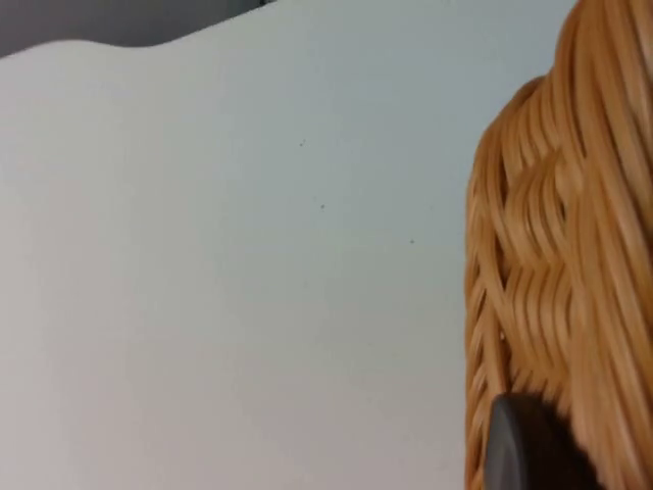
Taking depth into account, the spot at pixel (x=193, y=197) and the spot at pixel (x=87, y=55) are 11 cm apart.
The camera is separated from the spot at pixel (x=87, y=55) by 36 cm.
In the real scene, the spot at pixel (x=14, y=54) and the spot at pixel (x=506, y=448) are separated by 35 cm, point to point.
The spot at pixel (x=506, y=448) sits 11 cm from the camera.
